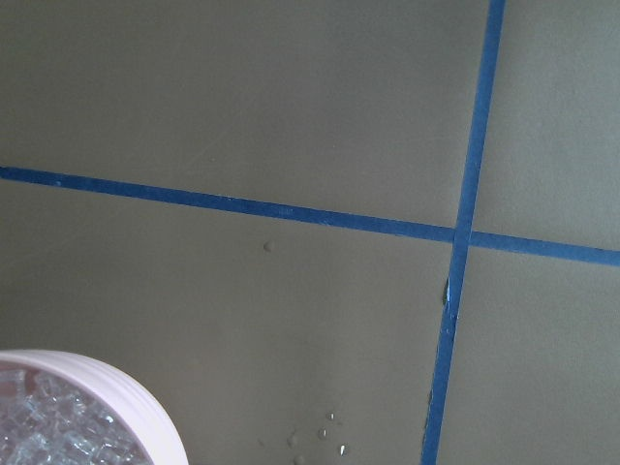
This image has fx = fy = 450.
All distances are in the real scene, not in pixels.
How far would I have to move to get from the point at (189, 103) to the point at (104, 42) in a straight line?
Around 3.1 in

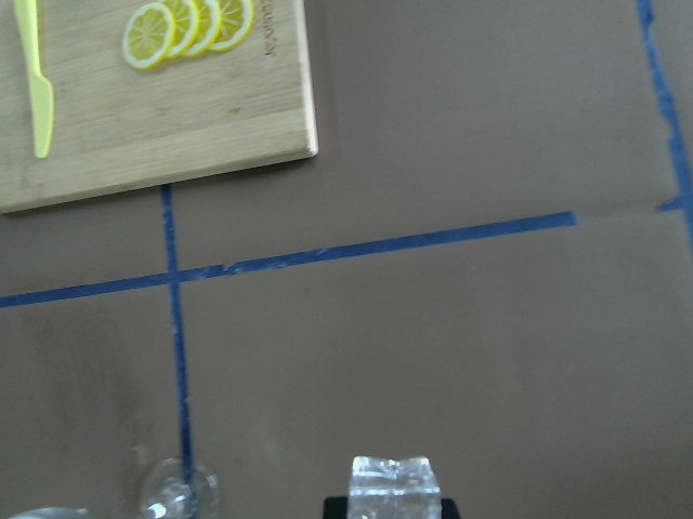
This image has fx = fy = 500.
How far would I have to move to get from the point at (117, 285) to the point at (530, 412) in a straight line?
Around 14.0 in

